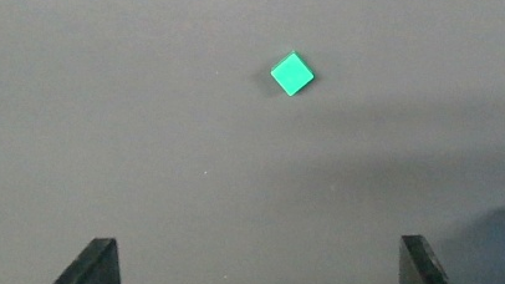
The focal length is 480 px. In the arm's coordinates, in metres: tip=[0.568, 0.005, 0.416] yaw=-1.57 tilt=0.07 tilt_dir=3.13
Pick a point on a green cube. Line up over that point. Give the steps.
Green cube: pixel (291, 74)
Going straight down, the gripper lands at: (282, 88)
Gap right in the image: about 0.011 m
Gap up in the image: about 0.016 m
Image right, in the arm's axes = (cos(yaw), sin(yaw)) = (cos(-1.57), sin(-1.57)) = (0.001, -1.000)
Image up, in the arm's axes = (-sin(yaw), cos(yaw)) = (1.000, 0.001)
Move = gap right * image right + gap up * image up = 0.011 * (0.001, -1.000) + 0.016 * (1.000, 0.001) = (0.016, -0.011) m
New position = tip + move = (0.568, 0.005) + (0.016, -0.011) = (0.584, -0.006) m
Length of the move = sqrt(0.016^2 + (-0.011)^2) = 0.019 m
Lined up before the move (within 0.02 m)? 0.019 < 0.02, so yes
